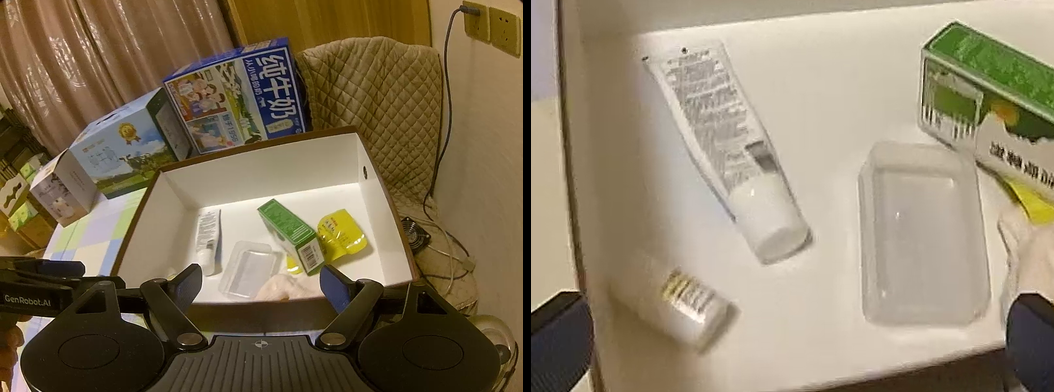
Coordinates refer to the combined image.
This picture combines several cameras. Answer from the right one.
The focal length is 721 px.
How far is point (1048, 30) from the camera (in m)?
0.460
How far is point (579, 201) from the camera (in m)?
0.229
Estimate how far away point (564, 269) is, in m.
0.328
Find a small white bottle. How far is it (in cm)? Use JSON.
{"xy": [675, 294], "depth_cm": 30.6}
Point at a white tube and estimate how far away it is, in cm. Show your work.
Pixel: (722, 135)
Opposite edges: (698, 168), (766, 134)
Size in pixels = √((766 − 698)² + (168 − 134)²) = 76 px
True size ≈ 4.0 cm
Distance = focal length × true size ÷ size in pixels = 721 × 4.0 ÷ 76 = 37.9 cm
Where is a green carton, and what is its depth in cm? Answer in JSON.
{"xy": [1032, 116], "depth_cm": 33.2}
